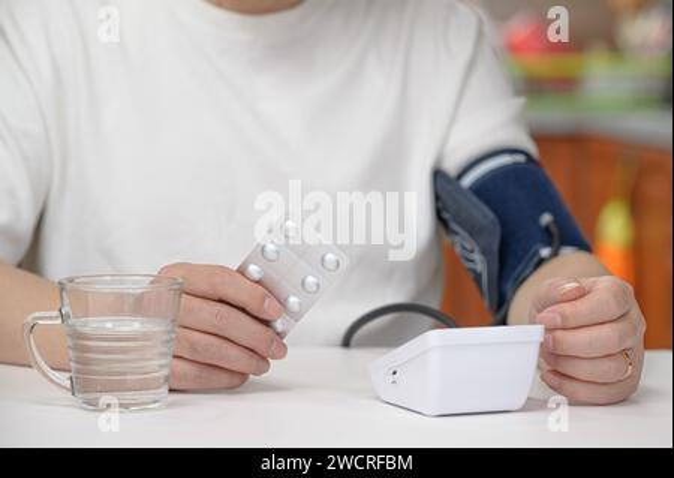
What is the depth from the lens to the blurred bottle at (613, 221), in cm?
373.3
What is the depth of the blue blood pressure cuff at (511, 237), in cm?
176.4
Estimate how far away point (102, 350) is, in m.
1.364
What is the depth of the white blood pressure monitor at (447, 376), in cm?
137.4
